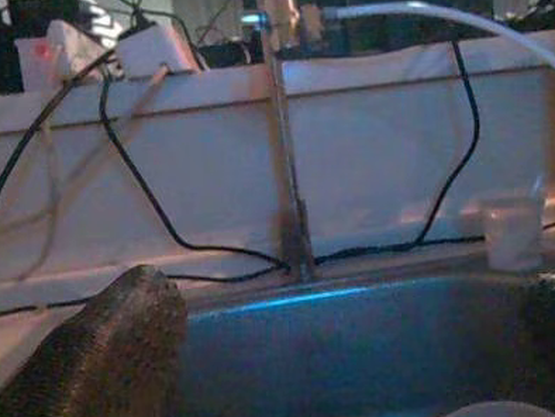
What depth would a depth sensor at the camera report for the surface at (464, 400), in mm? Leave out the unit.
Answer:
569
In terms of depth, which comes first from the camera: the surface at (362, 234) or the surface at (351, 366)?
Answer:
surface at (351, 366)
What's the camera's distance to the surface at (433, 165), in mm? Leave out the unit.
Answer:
673
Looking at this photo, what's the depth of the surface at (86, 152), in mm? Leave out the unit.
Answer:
631
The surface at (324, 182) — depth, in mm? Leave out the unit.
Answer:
672
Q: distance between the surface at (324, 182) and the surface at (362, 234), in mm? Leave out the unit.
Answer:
78
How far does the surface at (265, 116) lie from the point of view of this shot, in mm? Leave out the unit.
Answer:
638
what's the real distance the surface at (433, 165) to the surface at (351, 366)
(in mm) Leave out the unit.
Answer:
257
